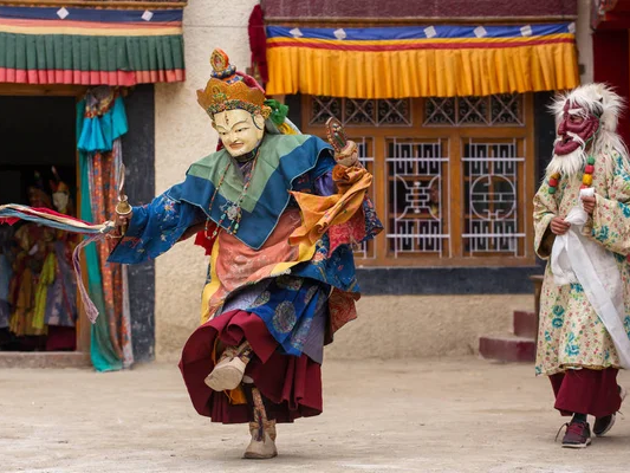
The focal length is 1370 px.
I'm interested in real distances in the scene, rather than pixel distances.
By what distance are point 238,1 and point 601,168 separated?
209 inches

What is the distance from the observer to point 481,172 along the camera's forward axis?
12.1 metres

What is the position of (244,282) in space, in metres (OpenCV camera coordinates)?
(-0.33, 0.21, 6.43)

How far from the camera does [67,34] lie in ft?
36.3

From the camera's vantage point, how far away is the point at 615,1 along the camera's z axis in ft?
35.4

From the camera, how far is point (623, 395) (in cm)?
711

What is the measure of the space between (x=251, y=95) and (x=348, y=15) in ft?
16.9

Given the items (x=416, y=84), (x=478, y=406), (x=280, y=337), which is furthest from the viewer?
(x=416, y=84)

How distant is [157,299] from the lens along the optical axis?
38.4 ft

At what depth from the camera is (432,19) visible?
460 inches

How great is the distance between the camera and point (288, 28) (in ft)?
37.8

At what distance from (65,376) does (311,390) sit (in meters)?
5.11

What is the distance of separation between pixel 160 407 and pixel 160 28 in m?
3.65

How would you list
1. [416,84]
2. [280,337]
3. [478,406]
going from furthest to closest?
[416,84] > [478,406] > [280,337]

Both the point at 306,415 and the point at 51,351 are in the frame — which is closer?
the point at 306,415

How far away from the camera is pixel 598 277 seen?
22.9 feet

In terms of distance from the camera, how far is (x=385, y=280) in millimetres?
11896

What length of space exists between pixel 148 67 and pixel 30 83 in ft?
3.17

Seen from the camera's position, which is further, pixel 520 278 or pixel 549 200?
pixel 520 278

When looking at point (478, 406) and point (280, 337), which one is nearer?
point (280, 337)

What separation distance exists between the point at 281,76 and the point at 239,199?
16.3ft

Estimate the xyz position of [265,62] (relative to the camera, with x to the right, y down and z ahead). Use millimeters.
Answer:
(-412, -1446, 11380)

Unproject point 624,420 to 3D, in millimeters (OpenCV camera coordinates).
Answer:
(1780, 1057, 7905)
